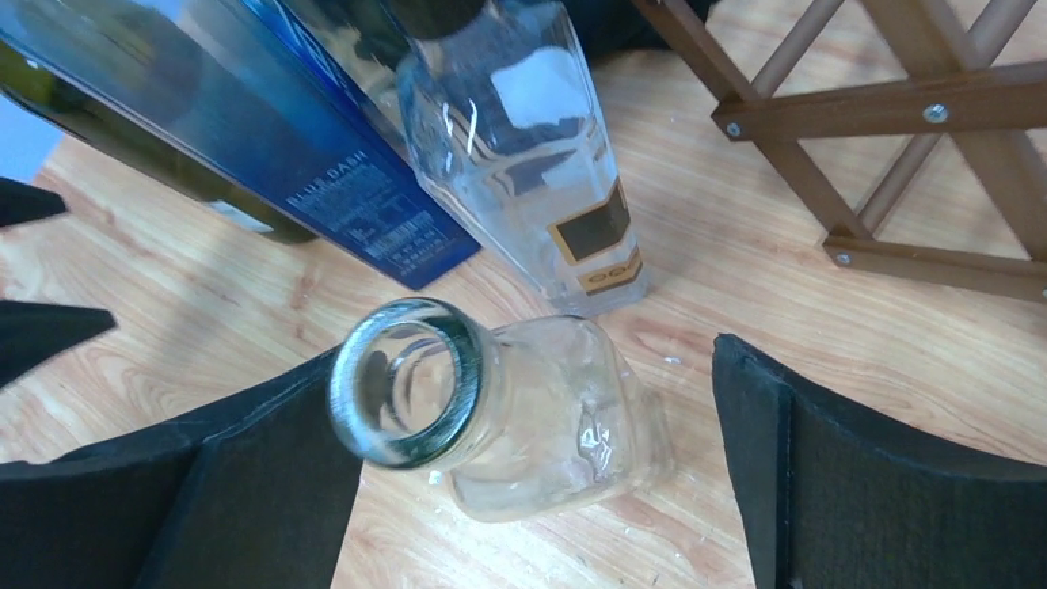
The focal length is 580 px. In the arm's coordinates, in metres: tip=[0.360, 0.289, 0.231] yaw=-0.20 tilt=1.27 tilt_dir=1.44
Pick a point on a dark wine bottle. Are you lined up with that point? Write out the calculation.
Dark wine bottle: at (37, 90)
Going straight down, the gripper lands at: (635, 443)
Offset right in the image ≈ -0.243 m
Offset up in the image ≈ 0.136 m
Image right, in the arm's axes = (cos(yaw), sin(yaw)) = (cos(-0.20), sin(-0.20)) = (0.980, -0.199)
Image up, in the arm's axes = (-sin(yaw), cos(yaw)) = (0.199, 0.980)
Move = offset right × image right + offset up × image up = -0.243 × (0.980, -0.199) + 0.136 × (0.199, 0.980) = (-0.211, 0.182) m
New position = tip + move = (0.360, 0.289) + (-0.211, 0.182) = (0.149, 0.471) m
Length of the move = √((-0.211)² + 0.182²) = 0.279 m
Lined up (within 0.02 m)? 0.279 ≥ 0.02, so no
